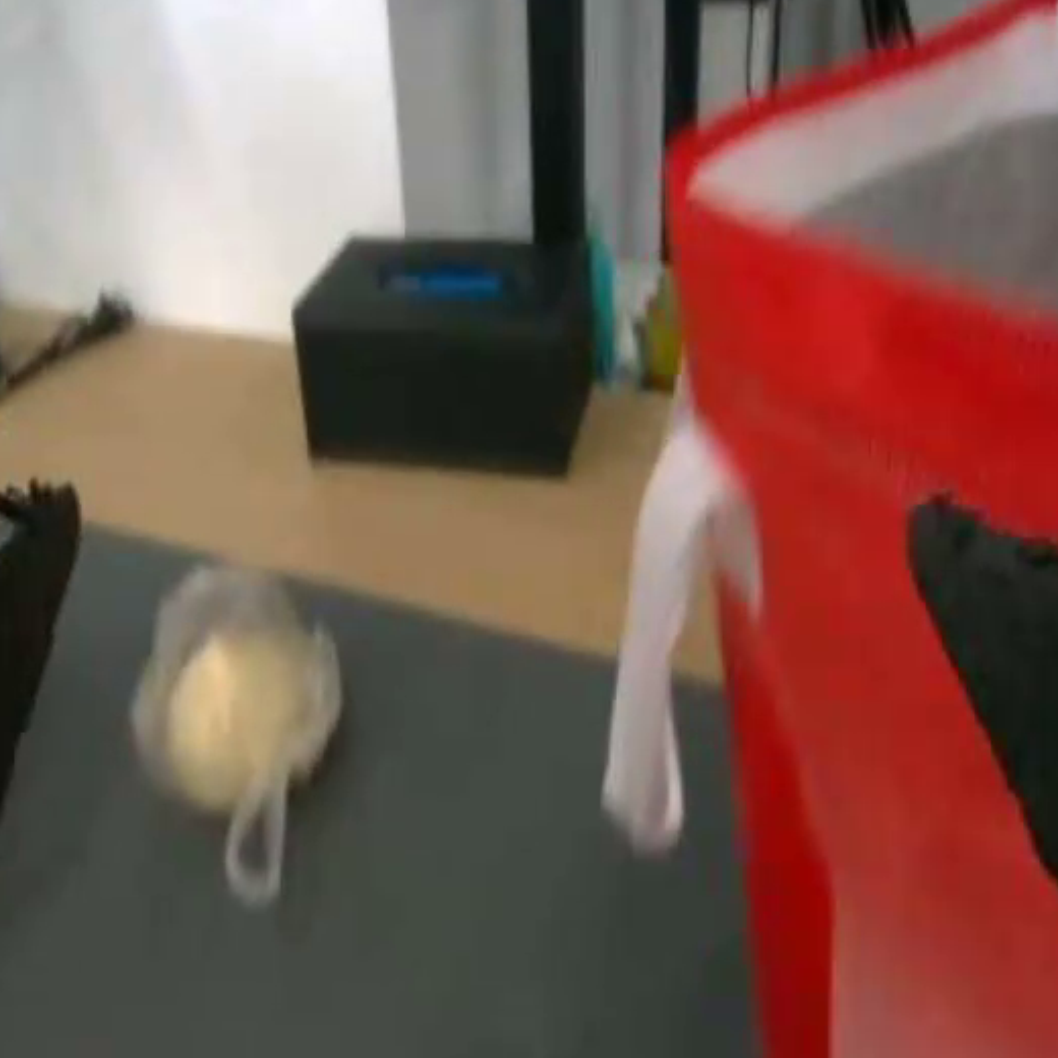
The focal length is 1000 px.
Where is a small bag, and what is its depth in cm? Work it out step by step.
Location: (234, 707)
Edge pixels: (134, 703), (321, 756)
Apparent span = √((321 - 134)² + (756 - 703)²) = 194 px
Real span ≈ 10.5 cm
Depth = focal length · real span / apparent span = 1000 · 10.5 / 194 = 54.1 cm
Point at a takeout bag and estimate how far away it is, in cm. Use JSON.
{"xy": [833, 603], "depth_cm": 17.5}
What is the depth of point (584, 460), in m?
0.725
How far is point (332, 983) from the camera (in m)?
0.443
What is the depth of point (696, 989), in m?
0.418
